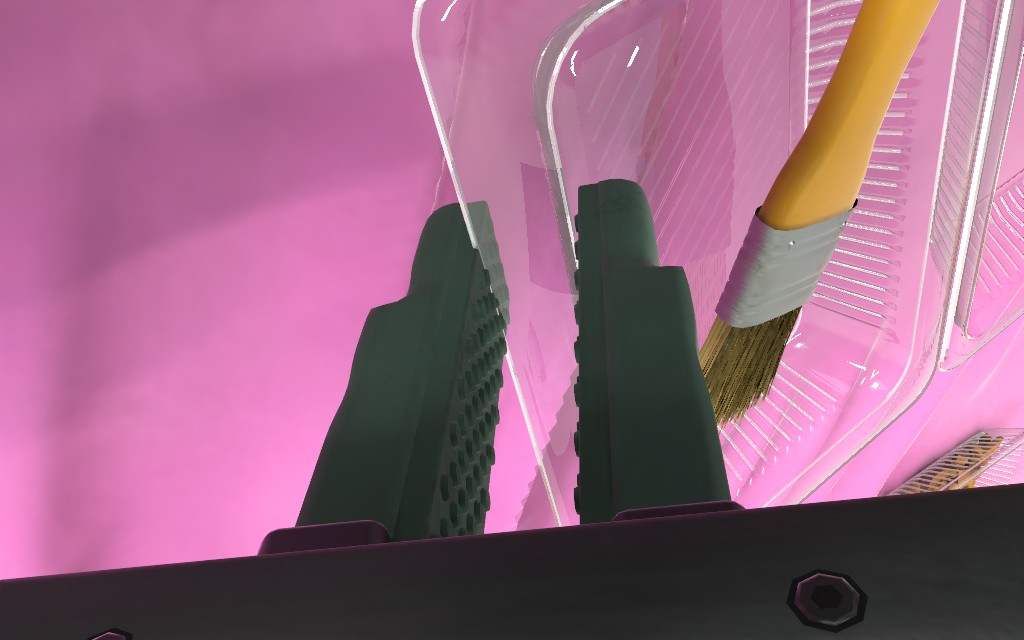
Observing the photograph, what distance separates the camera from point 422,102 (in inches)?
7.44

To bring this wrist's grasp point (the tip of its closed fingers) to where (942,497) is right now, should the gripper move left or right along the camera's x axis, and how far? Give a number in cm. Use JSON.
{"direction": "right", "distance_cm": 2.4}

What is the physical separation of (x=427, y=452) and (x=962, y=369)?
1.297 feet

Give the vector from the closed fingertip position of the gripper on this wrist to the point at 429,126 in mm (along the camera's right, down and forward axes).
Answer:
(-22, -28, 39)

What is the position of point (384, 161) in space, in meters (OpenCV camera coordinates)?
(-0.027, -0.034, 0.193)

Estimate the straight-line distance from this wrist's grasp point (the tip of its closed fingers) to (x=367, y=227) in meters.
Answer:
0.059

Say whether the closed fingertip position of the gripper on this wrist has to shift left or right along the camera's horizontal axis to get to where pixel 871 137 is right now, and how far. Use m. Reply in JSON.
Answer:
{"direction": "right", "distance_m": 0.067}

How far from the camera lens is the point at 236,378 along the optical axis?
8.09 inches

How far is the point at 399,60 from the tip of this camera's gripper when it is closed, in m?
0.059

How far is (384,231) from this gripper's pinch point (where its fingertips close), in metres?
0.058

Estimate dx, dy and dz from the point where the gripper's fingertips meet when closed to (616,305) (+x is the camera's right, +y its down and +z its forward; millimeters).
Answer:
(8, 11, -40)

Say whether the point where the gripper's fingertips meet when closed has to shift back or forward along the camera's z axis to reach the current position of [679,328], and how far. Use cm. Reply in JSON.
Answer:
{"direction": "back", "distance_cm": 4.5}

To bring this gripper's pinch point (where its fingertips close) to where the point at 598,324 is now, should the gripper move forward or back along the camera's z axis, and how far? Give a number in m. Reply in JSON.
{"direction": "back", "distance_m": 0.041}

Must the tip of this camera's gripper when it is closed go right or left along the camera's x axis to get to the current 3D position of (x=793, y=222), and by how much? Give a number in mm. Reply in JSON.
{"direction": "right", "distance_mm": 52}

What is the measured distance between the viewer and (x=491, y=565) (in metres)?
0.065

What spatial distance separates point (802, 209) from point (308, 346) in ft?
0.367

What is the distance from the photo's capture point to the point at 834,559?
0.196 feet

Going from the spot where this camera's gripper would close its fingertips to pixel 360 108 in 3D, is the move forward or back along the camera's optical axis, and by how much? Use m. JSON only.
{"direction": "forward", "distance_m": 0.035}

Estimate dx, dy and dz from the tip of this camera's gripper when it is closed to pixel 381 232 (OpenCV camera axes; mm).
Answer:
(-34, -7, 47)

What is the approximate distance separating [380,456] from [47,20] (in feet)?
0.347
